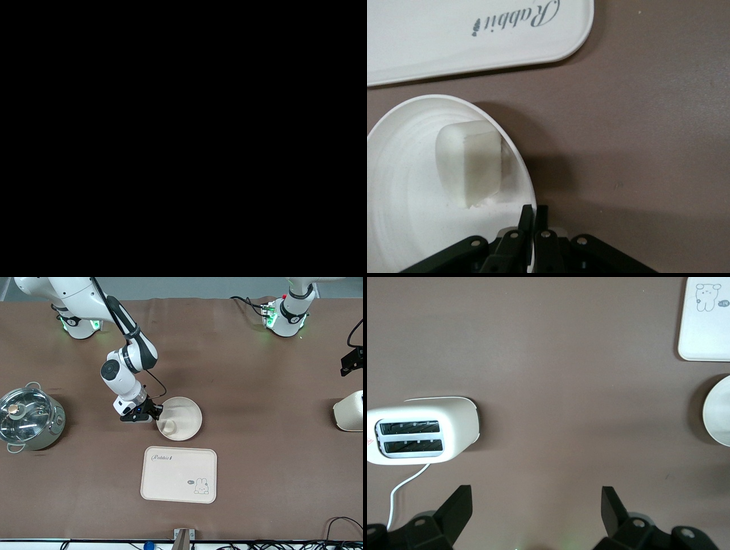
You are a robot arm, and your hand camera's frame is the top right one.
- What depth would a depth sensor at the camera report for the plate at <407, 187> in mm?
- The depth is 231 millimetres.
- Judging by the image, how wide do you think the bun at <471, 165> is in mm?
- 56 millimetres, roughly.
